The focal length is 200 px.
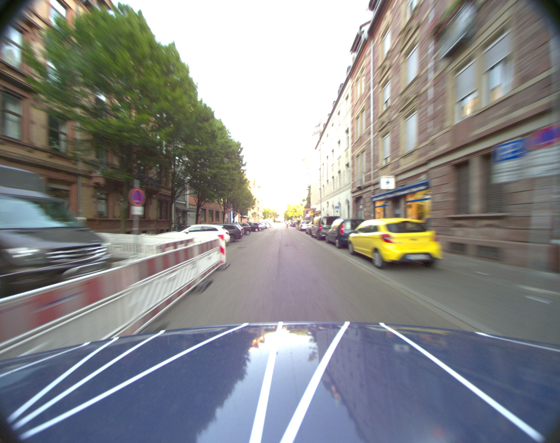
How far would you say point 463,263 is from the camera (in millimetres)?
6877

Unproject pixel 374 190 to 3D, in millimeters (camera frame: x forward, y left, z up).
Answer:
(14433, -6871, 2458)

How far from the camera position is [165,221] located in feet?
72.5

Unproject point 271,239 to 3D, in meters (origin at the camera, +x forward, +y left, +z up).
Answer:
(18.30, 0.89, -1.49)

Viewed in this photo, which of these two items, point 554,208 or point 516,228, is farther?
point 516,228

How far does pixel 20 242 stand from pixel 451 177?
41.4 ft

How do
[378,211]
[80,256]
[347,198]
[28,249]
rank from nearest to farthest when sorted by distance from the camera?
[28,249]
[80,256]
[378,211]
[347,198]

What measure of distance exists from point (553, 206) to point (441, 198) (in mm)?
3383

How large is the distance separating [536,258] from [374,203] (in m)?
9.60

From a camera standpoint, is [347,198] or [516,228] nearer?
[516,228]

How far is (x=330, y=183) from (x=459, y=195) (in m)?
20.9

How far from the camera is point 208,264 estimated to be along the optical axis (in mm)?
5647

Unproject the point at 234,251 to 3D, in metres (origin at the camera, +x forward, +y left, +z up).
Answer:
(11.58, 2.73, -1.64)

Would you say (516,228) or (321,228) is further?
(321,228)

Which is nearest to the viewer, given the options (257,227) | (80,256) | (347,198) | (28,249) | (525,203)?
(28,249)

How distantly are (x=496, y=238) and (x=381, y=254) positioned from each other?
12.5 feet

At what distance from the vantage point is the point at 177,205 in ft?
83.3

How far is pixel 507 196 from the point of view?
5.80m

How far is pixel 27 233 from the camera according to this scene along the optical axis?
13.7 ft

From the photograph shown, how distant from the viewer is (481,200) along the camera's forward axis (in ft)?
21.8

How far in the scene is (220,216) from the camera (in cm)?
4162

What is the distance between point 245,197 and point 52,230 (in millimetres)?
30418

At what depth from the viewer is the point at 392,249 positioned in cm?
552
